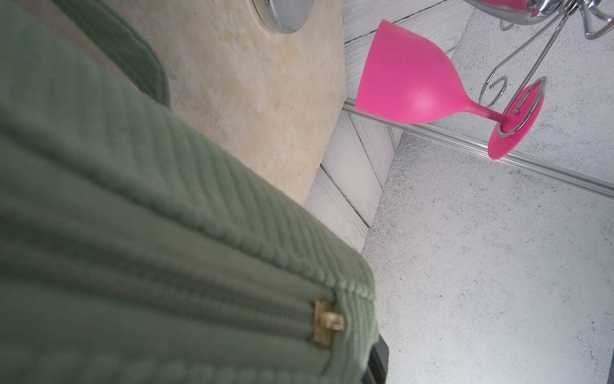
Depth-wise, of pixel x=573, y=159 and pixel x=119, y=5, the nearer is pixel x=119, y=5.
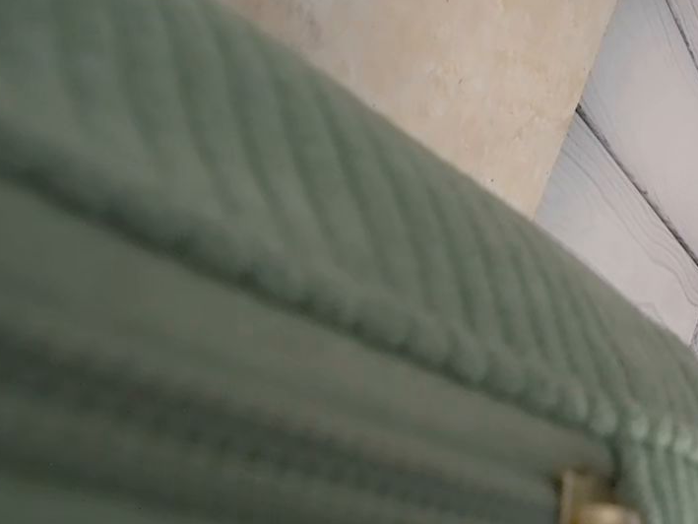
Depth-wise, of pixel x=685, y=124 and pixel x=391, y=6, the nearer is pixel x=391, y=6.
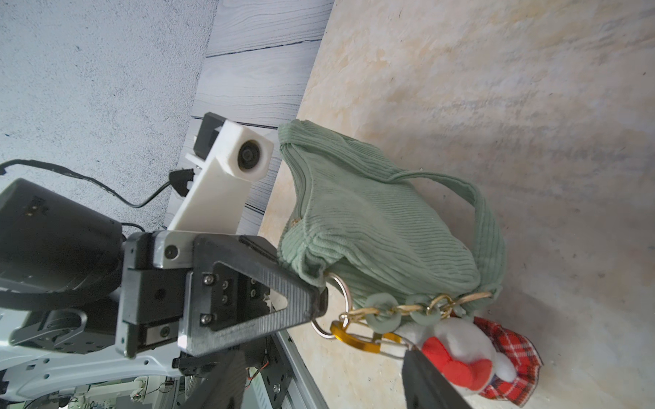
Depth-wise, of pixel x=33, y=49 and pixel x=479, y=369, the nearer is pixel x=479, y=369.
